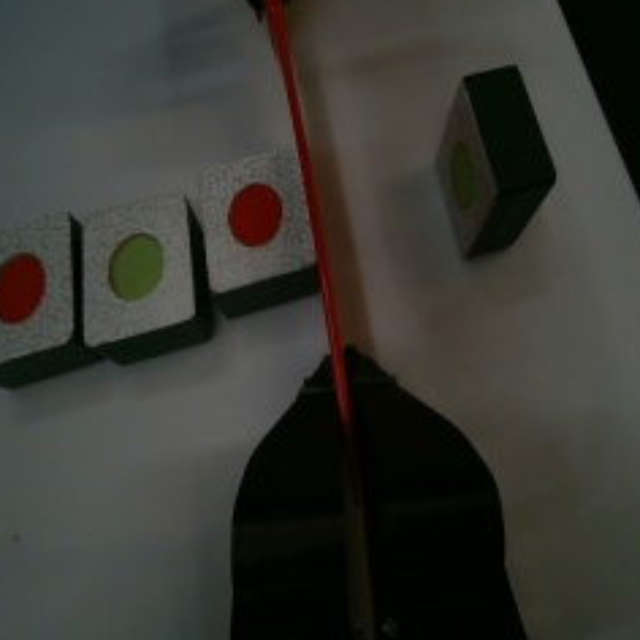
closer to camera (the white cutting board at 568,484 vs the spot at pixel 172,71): The white cutting board at 568,484
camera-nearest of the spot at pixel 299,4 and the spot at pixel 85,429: The spot at pixel 85,429
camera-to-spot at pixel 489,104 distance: 130 mm
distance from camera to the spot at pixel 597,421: 144 mm
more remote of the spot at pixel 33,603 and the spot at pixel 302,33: The spot at pixel 302,33
